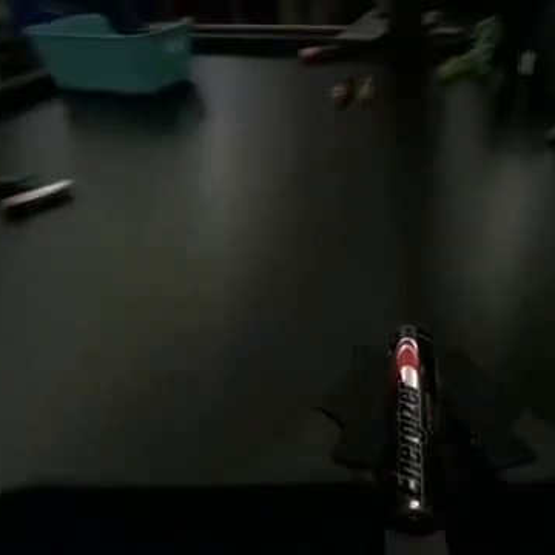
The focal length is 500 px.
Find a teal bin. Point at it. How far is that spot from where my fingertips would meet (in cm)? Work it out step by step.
Where the fingertips would meet: at (396, 369), depth ~ 11.0 cm
Teal bin: at (94, 59), depth ~ 49.1 cm
Forward = object depth - fingertip depth = 49.1 - 11.0 = 38.1 cm
Right of the fingertips ~ -26.3 cm
Down from the fingertips ~ -24.0 cm
Distance = sqrt(forward**2 + right**2 + down**2) = sqrt(38.1**2 + (-26.3)**2 + (-24.0)**2) = 52.1 cm
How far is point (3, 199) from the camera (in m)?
0.336
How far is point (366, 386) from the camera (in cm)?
8.4
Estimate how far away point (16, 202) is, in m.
0.318
